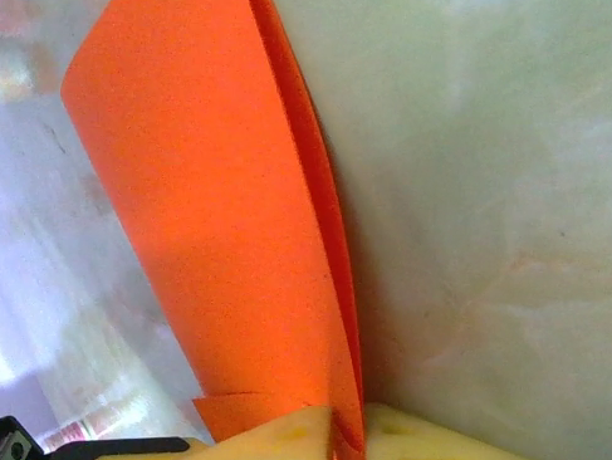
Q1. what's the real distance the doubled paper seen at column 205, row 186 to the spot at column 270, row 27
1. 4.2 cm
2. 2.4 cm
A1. 1. 4.2 cm

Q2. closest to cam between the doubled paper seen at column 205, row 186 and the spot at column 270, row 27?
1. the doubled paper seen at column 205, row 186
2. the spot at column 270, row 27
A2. 2. the spot at column 270, row 27

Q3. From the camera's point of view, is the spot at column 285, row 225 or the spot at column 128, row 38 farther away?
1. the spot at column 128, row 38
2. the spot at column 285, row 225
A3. 1. the spot at column 128, row 38

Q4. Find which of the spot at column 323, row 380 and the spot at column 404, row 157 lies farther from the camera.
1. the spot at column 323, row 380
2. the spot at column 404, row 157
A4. 1. the spot at column 323, row 380

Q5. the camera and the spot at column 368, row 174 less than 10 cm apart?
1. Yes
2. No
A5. 1. Yes

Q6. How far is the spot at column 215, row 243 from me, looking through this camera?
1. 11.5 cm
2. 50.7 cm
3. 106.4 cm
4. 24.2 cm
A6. 1. 11.5 cm

